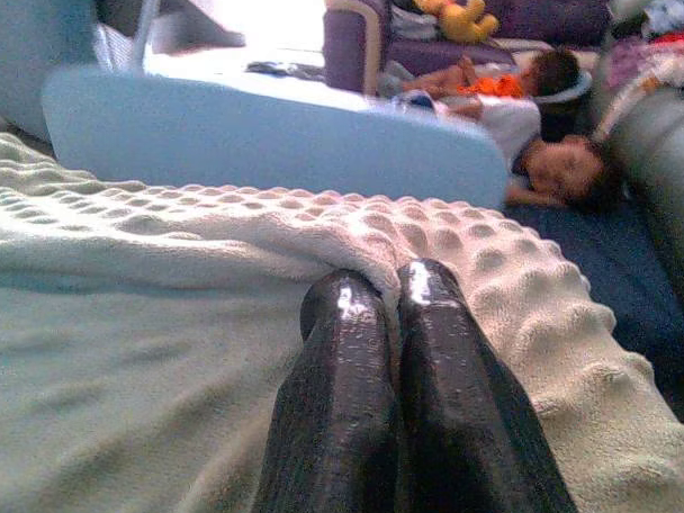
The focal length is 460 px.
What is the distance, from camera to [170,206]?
156mm

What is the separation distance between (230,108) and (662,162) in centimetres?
94.3

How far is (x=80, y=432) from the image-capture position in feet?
0.281

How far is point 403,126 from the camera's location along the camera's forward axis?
297 mm

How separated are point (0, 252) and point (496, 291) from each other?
129 millimetres

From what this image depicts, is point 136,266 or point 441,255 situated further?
point 441,255

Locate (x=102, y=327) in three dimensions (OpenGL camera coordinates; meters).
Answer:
(-0.057, -0.017, -0.110)

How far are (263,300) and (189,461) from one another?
40mm

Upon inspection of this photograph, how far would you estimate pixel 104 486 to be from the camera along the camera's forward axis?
7.8cm

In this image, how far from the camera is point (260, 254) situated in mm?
110

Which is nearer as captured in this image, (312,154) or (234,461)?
(234,461)

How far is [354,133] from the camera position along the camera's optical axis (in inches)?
12.06

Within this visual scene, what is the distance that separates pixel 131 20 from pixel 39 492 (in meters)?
0.730

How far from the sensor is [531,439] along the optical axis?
0.190 ft

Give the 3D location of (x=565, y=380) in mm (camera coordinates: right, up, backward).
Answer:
(47, -26, -94)

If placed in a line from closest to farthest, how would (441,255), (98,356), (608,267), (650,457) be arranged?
(650,457), (98,356), (441,255), (608,267)

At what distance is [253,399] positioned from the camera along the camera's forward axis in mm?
94

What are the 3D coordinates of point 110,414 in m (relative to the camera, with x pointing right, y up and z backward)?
(-0.045, -0.031, -0.089)

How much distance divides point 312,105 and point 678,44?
4.068ft

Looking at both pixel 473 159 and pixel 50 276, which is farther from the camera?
pixel 473 159

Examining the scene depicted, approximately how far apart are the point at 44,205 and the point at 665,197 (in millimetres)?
1030

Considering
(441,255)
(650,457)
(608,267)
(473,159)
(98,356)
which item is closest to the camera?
(650,457)

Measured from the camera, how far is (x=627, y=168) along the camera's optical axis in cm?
103.1
